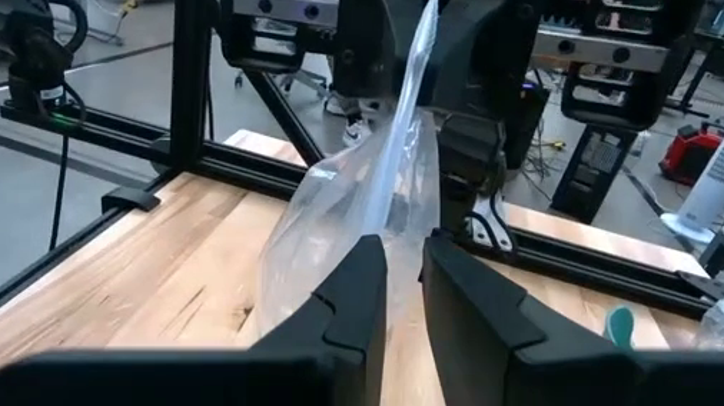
> Determine whether point (640, 203) is positioned at a distance of less than 600 centimeters from the camera.
A) Yes
B) No
A
> Could you check which is nearer to the camera, point (497, 12) or point (537, 336)?
A) point (497, 12)
B) point (537, 336)
B
> Report the depth value at point (571, 162).
A) 146.9 centimeters
B) 245.5 centimeters
B
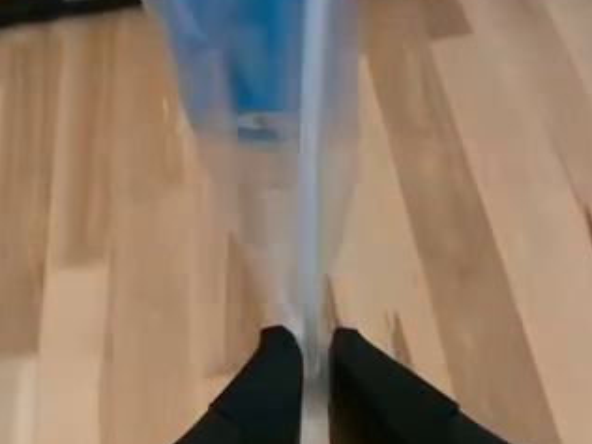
> Determine whether point (53, 334) is positioned at a distance of less than 70 centimeters from the camera.
A) No
B) Yes
B
> Could you check which is nearer to the camera, point (298, 355) or point (518, 231)?
A) point (518, 231)
B) point (298, 355)
B
> Report the depth value at point (137, 302).
A) 34.4 centimeters
B) 66.9 centimeters
A
